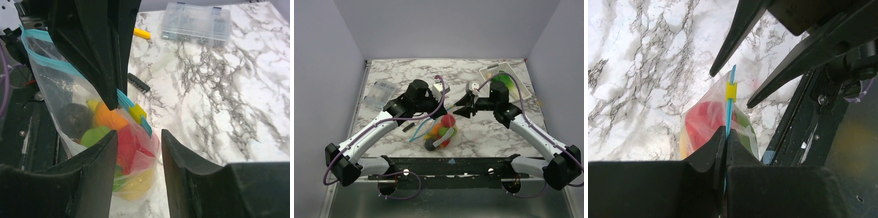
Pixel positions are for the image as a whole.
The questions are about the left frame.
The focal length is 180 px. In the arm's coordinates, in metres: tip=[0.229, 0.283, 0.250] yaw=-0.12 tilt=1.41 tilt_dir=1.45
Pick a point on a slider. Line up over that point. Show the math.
Slider: at (136, 113)
Spot straight below the gripper: (138, 133)
Offset right in the image ≈ -0.001 m
Offset up in the image ≈ 0.007 m
Image right, in the arm's axes = (cos(yaw), sin(yaw)) = (cos(-0.12), sin(-0.12)) = (0.993, -0.120)
Image up, in the arm's axes = (-sin(yaw), cos(yaw)) = (0.120, 0.993)
Move = offset right × image right + offset up × image up = -0.001 × (0.993, -0.120) + 0.007 × (0.120, 0.993) = (0.000, 0.007) m
Target = tip + move = (0.229, 0.283) + (0.000, 0.007) = (0.229, 0.290) m
Length of the move = √(0.000² + 0.007²) = 0.007 m
Lined up to begin with (within 0.02 m)? 0.007 < 0.02, so yes
